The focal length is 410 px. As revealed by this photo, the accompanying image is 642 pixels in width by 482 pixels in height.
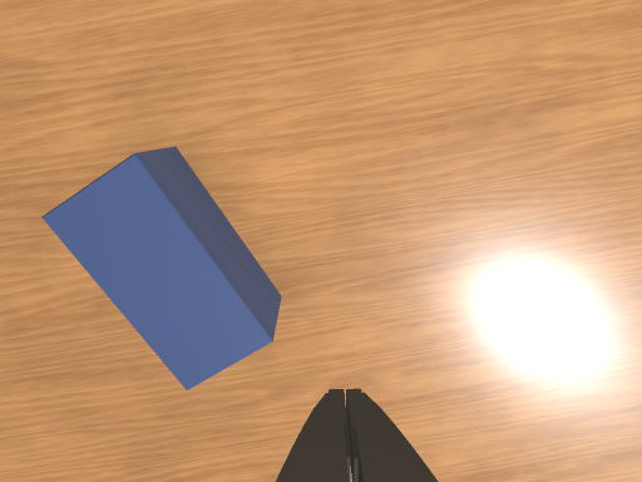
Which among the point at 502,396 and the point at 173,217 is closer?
the point at 173,217

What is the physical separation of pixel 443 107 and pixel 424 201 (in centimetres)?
5.7

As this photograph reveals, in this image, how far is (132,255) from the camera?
0.204 metres

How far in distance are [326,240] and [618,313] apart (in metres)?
0.210

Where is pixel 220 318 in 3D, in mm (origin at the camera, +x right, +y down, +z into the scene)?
(-53, 40, 214)

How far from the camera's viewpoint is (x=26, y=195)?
25.6 centimetres

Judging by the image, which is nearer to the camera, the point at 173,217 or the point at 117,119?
the point at 173,217

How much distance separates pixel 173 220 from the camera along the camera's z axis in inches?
7.83

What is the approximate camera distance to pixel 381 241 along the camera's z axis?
267mm

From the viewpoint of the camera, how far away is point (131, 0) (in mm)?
226

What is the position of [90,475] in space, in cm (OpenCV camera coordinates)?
(-17.8, 18.1, 31.6)

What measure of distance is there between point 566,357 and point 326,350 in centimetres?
17.2

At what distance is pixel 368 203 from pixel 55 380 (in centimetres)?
25.4

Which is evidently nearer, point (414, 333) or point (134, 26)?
point (134, 26)

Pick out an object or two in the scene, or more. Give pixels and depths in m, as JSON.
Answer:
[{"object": "box", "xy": [171, 264], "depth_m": 0.205}]

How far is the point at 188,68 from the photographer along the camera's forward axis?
0.237 meters

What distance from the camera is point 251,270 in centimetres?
24.9

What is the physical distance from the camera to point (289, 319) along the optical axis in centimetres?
28.2
